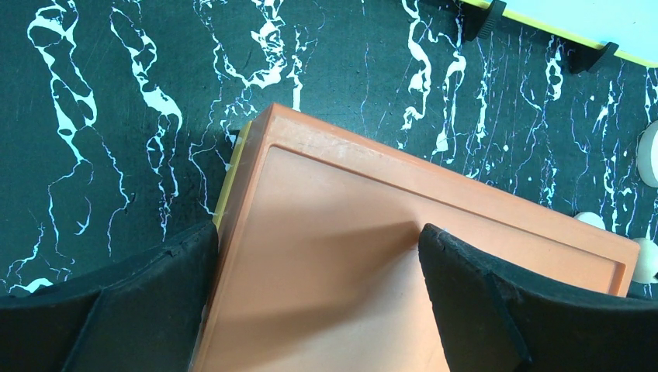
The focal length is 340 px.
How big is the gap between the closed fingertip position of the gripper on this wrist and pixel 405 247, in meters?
0.040

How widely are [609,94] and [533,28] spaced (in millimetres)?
136

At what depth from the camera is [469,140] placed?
0.330m

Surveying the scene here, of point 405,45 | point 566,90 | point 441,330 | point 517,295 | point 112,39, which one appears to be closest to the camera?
point 517,295

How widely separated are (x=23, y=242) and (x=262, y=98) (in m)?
0.192

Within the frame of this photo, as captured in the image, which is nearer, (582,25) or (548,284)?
(548,284)

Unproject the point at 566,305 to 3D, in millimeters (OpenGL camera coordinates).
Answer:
(46, -22, -62)

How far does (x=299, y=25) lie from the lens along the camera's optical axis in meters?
0.266

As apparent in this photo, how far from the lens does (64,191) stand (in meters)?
0.228

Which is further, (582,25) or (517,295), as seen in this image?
(582,25)

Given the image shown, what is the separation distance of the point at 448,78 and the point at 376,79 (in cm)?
7.6

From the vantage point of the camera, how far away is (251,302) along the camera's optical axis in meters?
0.131

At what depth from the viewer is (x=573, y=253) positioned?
183 mm

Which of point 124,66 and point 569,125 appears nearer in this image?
point 124,66

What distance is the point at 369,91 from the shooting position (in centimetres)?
29.1

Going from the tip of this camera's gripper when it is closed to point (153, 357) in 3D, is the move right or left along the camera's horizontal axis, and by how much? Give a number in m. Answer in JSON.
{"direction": "left", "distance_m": 0.044}

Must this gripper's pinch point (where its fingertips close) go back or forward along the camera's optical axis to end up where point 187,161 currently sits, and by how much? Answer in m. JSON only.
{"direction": "forward", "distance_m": 0.101}

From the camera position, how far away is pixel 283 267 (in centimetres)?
13.4

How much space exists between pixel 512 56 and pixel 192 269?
36.2cm

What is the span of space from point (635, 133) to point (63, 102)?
588mm

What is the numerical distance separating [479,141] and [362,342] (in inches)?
10.11

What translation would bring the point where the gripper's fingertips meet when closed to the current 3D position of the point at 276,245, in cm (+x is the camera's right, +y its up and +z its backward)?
(-1.6, -0.4, 1.8)

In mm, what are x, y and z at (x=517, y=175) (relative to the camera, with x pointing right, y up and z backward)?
(207, 15, -354)

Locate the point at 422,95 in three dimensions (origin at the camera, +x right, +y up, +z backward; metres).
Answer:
(0.092, 0.086, -0.308)

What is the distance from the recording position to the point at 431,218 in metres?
0.151

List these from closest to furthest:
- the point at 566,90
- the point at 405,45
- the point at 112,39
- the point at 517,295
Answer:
the point at 517,295, the point at 112,39, the point at 405,45, the point at 566,90

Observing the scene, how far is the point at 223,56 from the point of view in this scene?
0.251 metres
